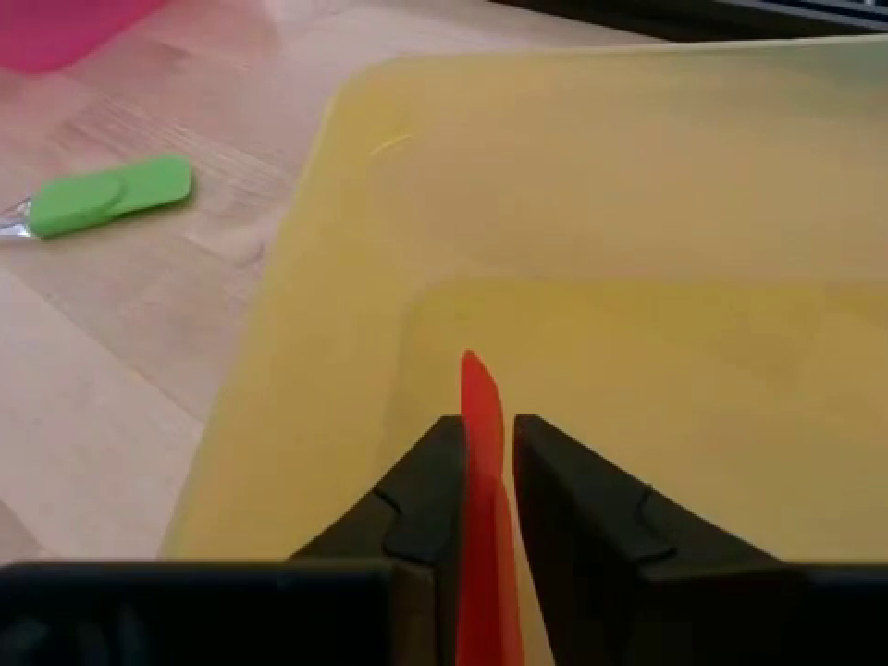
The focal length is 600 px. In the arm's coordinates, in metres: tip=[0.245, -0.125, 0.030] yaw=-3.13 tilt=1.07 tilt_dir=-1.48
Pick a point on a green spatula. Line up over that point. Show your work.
Green spatula: pixel (78, 202)
Where the gripper would land: (497, 536)
Error right in the image ≈ -0.148 m
Error up in the image ≈ 0.131 m
Image right, in the arm's axes = (cos(yaw), sin(yaw)) = (cos(-3.13), sin(-3.13)) = (-1.000, -0.012)
Image up, in the arm's axes = (-sin(yaw), cos(yaw)) = (0.012, -1.000)
Move = error right * image right + error up * image up = -0.148 * (-1.000, -0.012) + 0.131 * (0.012, -1.000) = (0.150, -0.129) m
Goal = tip + move = (0.245, -0.125) + (0.150, -0.129) = (0.395, -0.254) m
Distance to move = sqrt(0.150^2 + (-0.129)^2) = 0.198 m
Lined up before the move (within 0.02 m)? 0.198 >= 0.02, so no
